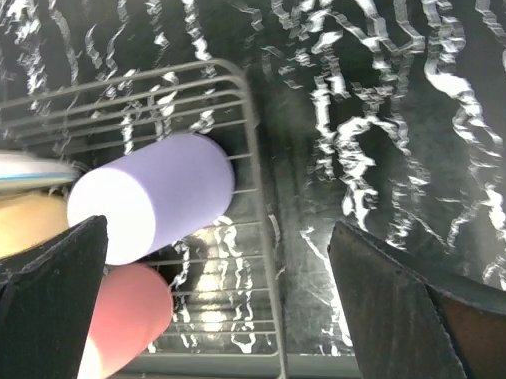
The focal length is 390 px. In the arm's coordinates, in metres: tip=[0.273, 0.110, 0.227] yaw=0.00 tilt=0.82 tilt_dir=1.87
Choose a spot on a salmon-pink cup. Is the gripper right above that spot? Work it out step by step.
Salmon-pink cup: pixel (133, 306)
Going straight down, the gripper lands at: (288, 176)
Error right in the picture ≈ -0.115 m
Error up in the picture ≈ -0.104 m
Picture right, in the arm's axes = (cos(yaw), sin(yaw)) = (cos(0.00), sin(0.00)) = (1.000, 0.000)
Picture up, in the arm's axes = (-sin(yaw), cos(yaw)) = (0.000, 1.000)
Move = error right · picture right + error up · picture up = -0.115 · (1.000, 0.000) + (-0.104) · (0.000, 1.000) = (-0.115, -0.104) m
Goal = tip + move = (0.273, 0.110) + (-0.115, -0.104) = (0.158, 0.006) m
Length of the move = √((-0.115)² + (-0.104)²) = 0.155 m
Lined up (within 0.02 m)? 0.155 ≥ 0.02, so no
